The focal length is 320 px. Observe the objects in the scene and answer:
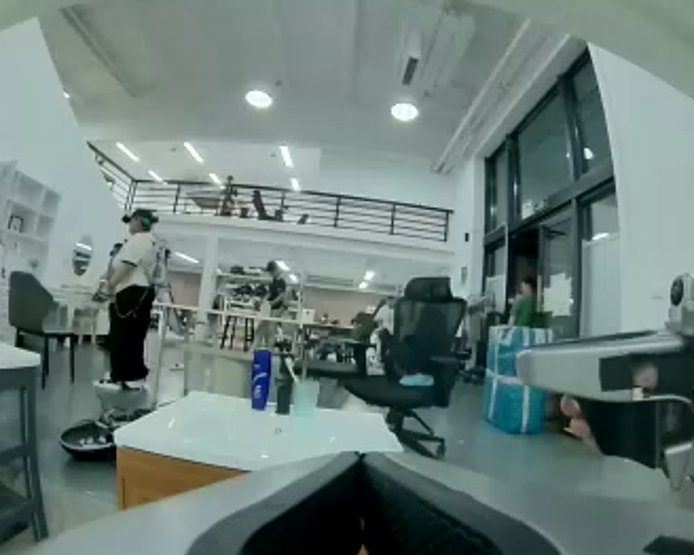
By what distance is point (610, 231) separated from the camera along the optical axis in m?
2.820

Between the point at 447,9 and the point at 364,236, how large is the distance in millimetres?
4052

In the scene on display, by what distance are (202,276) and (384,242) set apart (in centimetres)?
366.7

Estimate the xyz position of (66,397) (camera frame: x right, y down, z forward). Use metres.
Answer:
(-1.915, 0.781, 1.676)

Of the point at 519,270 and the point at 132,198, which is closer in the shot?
the point at 519,270

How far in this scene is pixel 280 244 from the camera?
20.298 feet

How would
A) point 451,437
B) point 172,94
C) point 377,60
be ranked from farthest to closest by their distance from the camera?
point 172,94 > point 377,60 > point 451,437

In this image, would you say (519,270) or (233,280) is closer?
(519,270)

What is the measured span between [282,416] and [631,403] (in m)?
0.835

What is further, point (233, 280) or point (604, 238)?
point (233, 280)

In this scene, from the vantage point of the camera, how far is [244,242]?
6.209 metres

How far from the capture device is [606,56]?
7.606 ft

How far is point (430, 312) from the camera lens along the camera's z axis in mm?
1972

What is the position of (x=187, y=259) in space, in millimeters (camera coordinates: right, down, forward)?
(-3300, -400, 6229)

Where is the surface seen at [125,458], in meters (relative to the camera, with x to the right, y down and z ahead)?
(-0.444, 0.354, 0.505)

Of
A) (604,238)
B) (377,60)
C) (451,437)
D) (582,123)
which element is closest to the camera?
(451,437)

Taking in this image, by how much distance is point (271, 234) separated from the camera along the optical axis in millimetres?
6121

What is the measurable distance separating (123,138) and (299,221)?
4.445 metres

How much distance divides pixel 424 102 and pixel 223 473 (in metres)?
6.529

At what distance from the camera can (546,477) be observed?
1.423 metres

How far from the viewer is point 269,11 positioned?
13.501 feet

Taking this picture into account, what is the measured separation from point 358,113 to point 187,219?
13.330 ft

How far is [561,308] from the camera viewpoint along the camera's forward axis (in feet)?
11.064
